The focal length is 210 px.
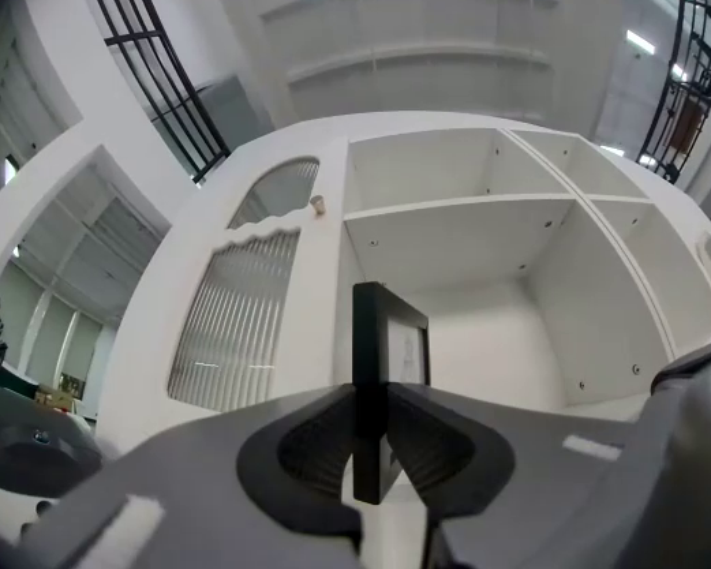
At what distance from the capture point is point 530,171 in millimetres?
315

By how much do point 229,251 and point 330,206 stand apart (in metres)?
0.186

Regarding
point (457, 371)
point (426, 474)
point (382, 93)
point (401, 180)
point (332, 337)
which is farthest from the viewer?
point (382, 93)

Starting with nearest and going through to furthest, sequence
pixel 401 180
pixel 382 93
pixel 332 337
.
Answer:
pixel 332 337 → pixel 401 180 → pixel 382 93

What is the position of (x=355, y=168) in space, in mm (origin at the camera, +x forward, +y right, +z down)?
(498, -4, -305)

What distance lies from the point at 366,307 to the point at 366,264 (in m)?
0.271

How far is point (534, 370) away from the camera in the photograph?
0.305 metres

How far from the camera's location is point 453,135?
0.422m

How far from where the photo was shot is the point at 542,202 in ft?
0.763

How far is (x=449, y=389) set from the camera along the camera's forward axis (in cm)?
34.0

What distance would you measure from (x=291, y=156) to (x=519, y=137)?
601mm

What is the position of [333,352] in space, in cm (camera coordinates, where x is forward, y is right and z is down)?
(18.0, -2.0, 6.1)

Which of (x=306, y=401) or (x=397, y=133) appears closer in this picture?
(x=306, y=401)

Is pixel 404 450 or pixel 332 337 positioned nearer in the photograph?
pixel 404 450

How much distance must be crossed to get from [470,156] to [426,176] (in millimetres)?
136

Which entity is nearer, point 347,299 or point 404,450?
point 404,450

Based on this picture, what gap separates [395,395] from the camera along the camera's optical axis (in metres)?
0.089

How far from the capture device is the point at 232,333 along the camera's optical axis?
0.757 ft

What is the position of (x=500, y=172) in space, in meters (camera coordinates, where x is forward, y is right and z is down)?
(0.431, 0.380, -0.303)

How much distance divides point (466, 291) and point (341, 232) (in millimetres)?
329

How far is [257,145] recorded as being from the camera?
1.733 metres

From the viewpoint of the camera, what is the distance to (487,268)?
378 mm

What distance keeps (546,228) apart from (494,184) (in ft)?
0.912
